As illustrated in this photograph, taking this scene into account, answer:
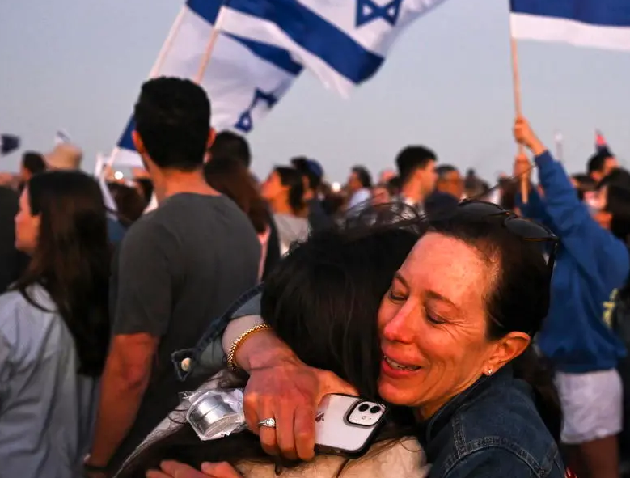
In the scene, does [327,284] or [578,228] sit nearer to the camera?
[327,284]

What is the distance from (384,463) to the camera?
1689 mm

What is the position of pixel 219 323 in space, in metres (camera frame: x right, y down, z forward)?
(-0.23, 0.21, 2.33)

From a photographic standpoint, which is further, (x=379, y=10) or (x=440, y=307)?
(x=379, y=10)

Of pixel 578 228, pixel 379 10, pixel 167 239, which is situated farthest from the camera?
pixel 379 10

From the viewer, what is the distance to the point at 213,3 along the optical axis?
8318mm

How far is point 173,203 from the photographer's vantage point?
3577mm

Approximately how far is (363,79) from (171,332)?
3.50m

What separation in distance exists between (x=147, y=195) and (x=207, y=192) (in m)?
5.47

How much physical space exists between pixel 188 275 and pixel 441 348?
1.78m

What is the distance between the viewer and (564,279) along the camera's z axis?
5074mm

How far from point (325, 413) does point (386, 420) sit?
0.20 m

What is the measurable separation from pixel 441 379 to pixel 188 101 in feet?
6.94

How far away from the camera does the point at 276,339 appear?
6.52 ft

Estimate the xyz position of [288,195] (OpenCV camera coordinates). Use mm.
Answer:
(-221, -370, 7789)

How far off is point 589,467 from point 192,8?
17.1 feet

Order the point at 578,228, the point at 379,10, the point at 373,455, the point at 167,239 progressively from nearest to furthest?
the point at 373,455 → the point at 167,239 → the point at 578,228 → the point at 379,10

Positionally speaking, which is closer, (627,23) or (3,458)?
(3,458)

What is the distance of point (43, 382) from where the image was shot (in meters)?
3.66

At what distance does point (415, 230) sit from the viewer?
213 cm

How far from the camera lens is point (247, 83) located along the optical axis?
7264 millimetres

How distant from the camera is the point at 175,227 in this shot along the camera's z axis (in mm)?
3491

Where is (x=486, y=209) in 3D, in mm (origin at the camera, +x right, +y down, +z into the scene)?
(380, -66, 2017)
